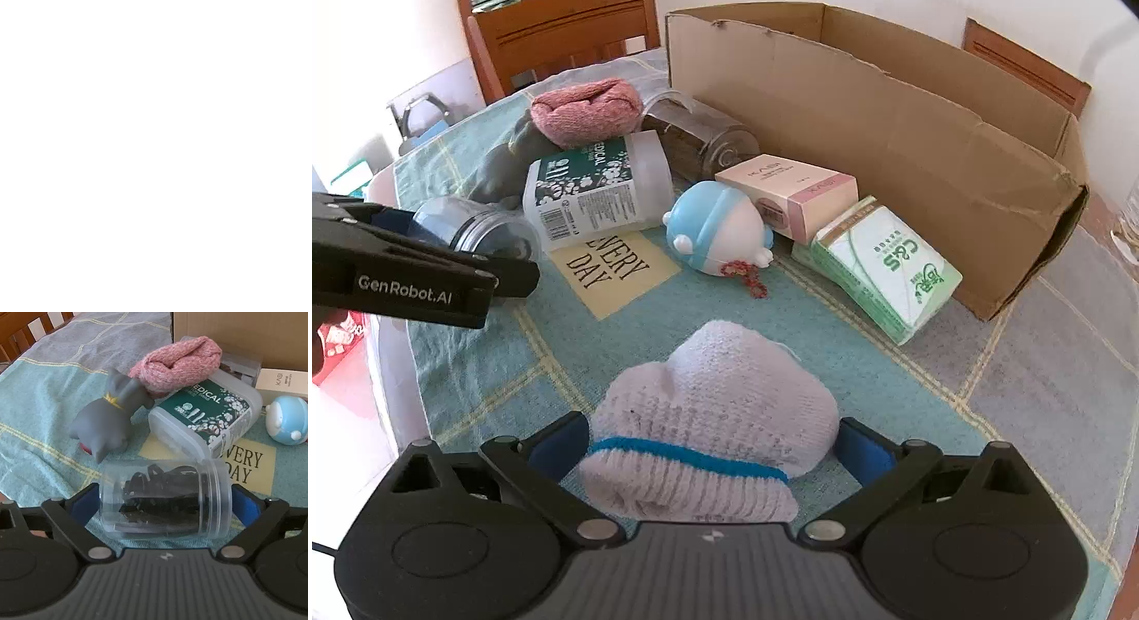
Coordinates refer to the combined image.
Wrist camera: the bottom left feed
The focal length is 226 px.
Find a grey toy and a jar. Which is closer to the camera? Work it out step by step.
Grey toy: at (108, 417), depth ≈ 17.5 cm
Jar: at (165, 498), depth ≈ 11.9 cm
Depths: 11.9 < 17.5
Answer: jar
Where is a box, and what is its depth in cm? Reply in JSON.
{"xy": [274, 329], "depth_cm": 20.2}
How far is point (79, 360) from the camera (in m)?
0.297
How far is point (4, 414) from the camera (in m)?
0.235
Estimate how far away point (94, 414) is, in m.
0.177
